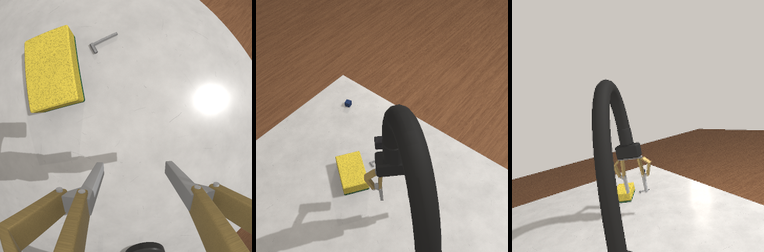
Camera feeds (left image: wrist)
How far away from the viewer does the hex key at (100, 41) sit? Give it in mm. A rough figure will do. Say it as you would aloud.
one hundred eighty-nine millimetres
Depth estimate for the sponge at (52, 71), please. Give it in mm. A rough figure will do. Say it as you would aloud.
one hundred fifty-nine millimetres
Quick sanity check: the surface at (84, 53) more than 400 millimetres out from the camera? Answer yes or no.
no
